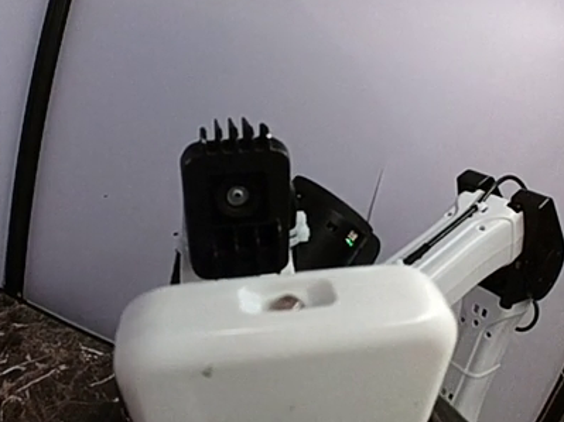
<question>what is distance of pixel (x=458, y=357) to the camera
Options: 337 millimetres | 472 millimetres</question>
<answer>472 millimetres</answer>
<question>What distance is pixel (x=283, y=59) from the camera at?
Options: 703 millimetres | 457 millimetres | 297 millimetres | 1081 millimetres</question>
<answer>703 millimetres</answer>
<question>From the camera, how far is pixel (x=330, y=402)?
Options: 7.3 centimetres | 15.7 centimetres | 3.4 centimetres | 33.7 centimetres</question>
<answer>7.3 centimetres</answer>
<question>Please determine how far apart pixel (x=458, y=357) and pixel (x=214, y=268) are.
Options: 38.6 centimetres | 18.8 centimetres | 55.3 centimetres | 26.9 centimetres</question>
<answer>38.6 centimetres</answer>
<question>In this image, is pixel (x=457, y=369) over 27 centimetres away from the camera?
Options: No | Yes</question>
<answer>Yes</answer>
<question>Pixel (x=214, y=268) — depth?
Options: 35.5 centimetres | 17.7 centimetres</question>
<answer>17.7 centimetres</answer>
